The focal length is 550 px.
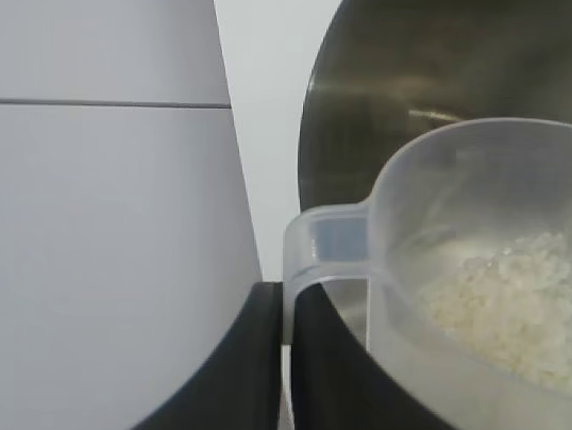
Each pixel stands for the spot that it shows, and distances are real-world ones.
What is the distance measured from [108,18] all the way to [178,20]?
0.221 feet

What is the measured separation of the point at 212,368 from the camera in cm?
8.5

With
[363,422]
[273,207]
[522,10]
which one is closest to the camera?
[363,422]

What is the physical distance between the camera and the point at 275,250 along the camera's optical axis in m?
0.445

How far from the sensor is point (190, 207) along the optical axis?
558 mm

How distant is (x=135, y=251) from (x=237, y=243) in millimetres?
109

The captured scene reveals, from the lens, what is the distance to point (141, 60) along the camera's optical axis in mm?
558

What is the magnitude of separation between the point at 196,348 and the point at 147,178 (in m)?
0.171

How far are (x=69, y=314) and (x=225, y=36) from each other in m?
0.272

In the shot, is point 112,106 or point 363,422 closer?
point 363,422

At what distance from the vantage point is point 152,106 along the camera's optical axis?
558mm

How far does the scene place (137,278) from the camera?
0.512m

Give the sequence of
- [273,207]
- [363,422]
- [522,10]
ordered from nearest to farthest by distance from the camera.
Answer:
[363,422]
[522,10]
[273,207]

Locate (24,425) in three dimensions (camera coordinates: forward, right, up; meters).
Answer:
(0.443, -0.204, -0.164)

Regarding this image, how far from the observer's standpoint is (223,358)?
3.48 inches

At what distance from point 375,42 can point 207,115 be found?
0.355m

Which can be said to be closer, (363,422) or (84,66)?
(363,422)

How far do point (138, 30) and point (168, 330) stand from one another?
0.302 meters

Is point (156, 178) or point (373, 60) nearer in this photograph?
point (373, 60)

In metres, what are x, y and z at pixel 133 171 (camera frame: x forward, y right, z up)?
(0.534, -0.148, 0.042)

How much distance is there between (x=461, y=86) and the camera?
267 millimetres

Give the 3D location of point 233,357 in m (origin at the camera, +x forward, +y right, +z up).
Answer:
(0.088, -0.008, -0.022)

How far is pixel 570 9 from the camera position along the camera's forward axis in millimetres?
239
